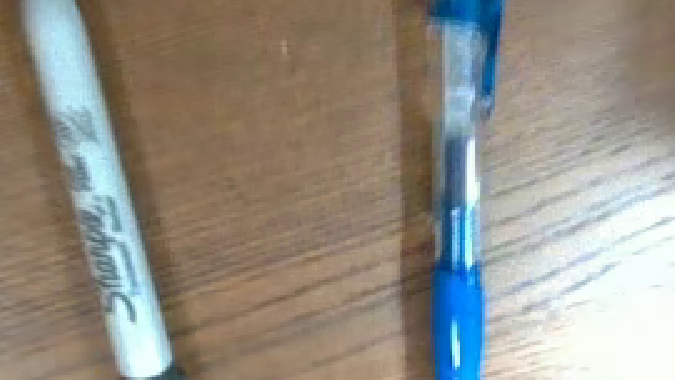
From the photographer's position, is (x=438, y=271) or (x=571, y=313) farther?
(x=571, y=313)

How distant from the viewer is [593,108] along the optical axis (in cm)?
19.7

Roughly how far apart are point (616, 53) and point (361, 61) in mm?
59

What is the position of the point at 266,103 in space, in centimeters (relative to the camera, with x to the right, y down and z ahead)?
(-1.6, -1.8, 17.5)

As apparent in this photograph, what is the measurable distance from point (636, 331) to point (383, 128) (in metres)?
0.092

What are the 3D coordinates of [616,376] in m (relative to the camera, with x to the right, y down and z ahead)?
(0.073, 0.050, 0.226)

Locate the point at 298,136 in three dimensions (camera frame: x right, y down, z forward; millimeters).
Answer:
(-9, -12, 179)

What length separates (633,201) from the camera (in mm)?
209

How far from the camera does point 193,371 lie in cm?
19.1

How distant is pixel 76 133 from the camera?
0.156 meters

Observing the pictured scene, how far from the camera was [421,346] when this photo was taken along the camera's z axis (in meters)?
0.206

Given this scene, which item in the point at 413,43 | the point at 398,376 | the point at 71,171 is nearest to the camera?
the point at 71,171

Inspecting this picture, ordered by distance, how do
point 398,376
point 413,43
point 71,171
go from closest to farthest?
1. point 71,171
2. point 413,43
3. point 398,376

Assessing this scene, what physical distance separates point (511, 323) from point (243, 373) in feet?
0.225

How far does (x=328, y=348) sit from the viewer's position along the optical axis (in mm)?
199

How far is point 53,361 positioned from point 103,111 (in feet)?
0.206

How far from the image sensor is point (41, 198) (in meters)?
0.168

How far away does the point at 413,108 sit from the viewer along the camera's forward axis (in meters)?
0.185

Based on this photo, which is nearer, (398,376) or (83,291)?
(83,291)

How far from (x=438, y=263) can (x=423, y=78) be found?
0.043 m

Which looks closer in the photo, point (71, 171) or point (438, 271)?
point (71, 171)

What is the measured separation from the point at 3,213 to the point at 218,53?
0.188ft

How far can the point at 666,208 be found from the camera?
212 mm
